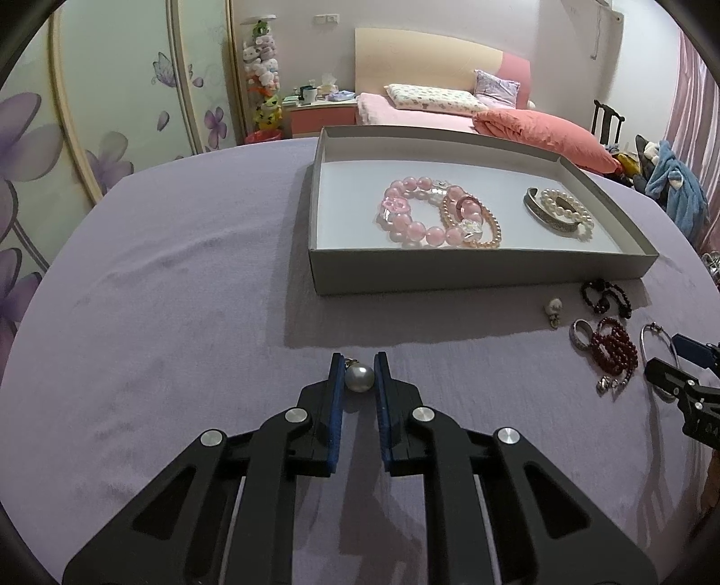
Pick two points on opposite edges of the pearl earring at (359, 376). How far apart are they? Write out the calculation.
Actual span ~ 1.3 cm
Opposite edges: (358, 393), (360, 363)
Span in the image = sqrt((360 - 358)**2 + (393 - 363)**2) = 30 px
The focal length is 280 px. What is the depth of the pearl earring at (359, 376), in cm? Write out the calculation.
Depth = focal length * actual span / span in the image = 280 * 1.3 / 30 = 12.1 cm
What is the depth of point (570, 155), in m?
0.88
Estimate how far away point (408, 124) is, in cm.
122.3
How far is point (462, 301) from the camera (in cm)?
15.3
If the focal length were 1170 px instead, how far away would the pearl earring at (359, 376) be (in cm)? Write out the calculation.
Depth = focal length * actual span / span in the image = 1170 * 1.3 / 30 = 50.7 cm
